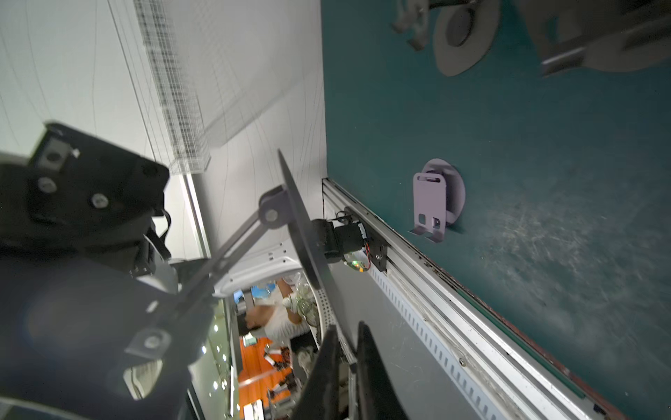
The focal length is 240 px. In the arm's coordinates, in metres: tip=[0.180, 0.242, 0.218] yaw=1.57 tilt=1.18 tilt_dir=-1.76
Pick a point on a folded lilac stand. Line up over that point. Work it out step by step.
Folded lilac stand: at (432, 203)
Going straight down, the gripper lands at: (620, 247)
Gap right in the image ≈ -0.170 m
Gap up in the image ≈ -0.013 m, after correcting for the viewing angle (in raw pixels, the point is above the landing spot)
Image right, in the arm's axes = (cos(yaw), sin(yaw)) = (cos(1.57), sin(1.57)) = (0.001, 1.000)
Image up, in the arm's axes = (-sin(yaw), cos(yaw)) = (-1.000, 0.001)
Move = gap right × image right + gap up × image up = -0.170 × (0.001, 1.000) + (-0.013) × (-1.000, 0.001) = (0.013, -0.170) m
Goal = tip + move = (0.180, 0.242) + (0.013, -0.170) = (0.193, 0.072) m
Distance to move = √(0.013² + (-0.170)²) = 0.170 m
Lined up before the move (within 0.02 m)? 0.170 ≥ 0.02, so no
